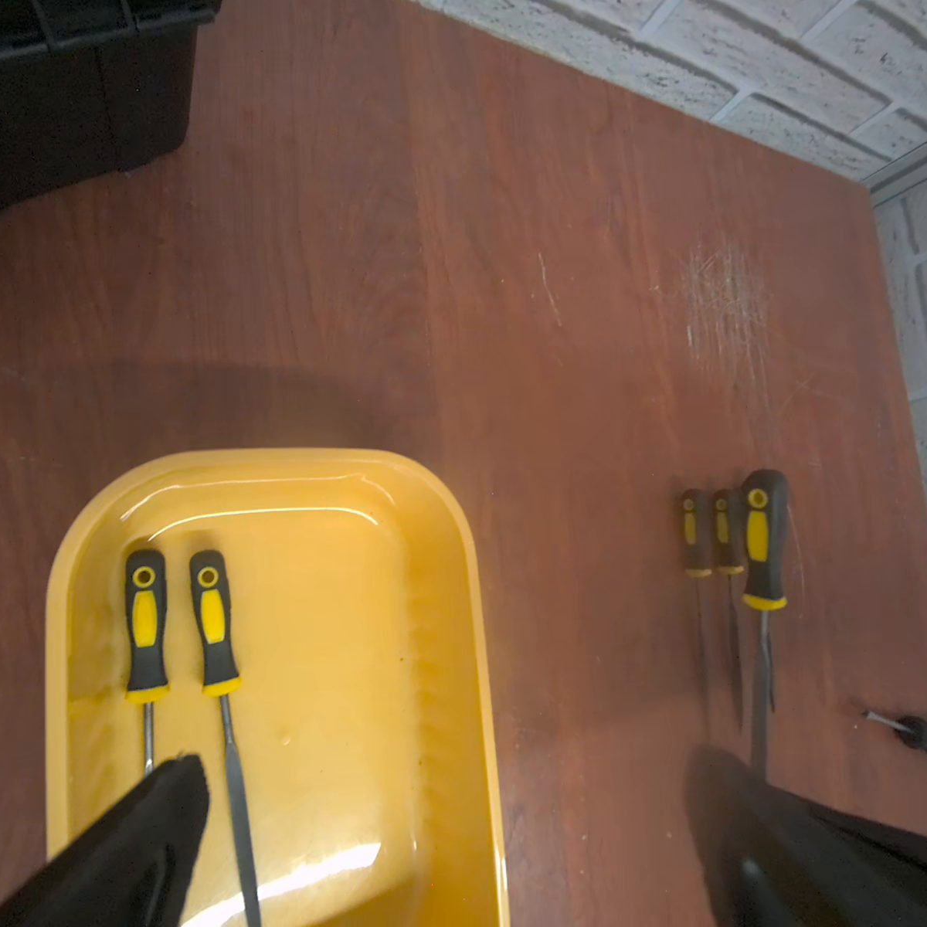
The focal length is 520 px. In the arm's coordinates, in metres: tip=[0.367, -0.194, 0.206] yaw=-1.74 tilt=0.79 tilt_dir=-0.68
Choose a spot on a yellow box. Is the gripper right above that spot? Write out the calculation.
Yellow box: at (361, 709)
Spot straight below the gripper: (281, 657)
Error right in the image: about 0.043 m
Error up in the image: about -0.027 m
Image right, in the arm's axes = (cos(yaw), sin(yaw)) = (cos(-1.74), sin(-1.74)) = (-0.168, -0.986)
Image up, in the arm's axes = (-sin(yaw), cos(yaw)) = (0.986, -0.168)
Move = error right * image right + error up * image up = 0.043 * (-0.168, -0.986) + (-0.027) * (0.986, -0.168) = (-0.034, -0.038) m
Target = tip + move = (0.367, -0.194) + (-0.034, -0.038) = (0.333, -0.232) m
Distance to move = sqrt((-0.034)^2 + (-0.038)^2) = 0.051 m
Lined up (within 0.02 m)? 0.051 >= 0.02, so no
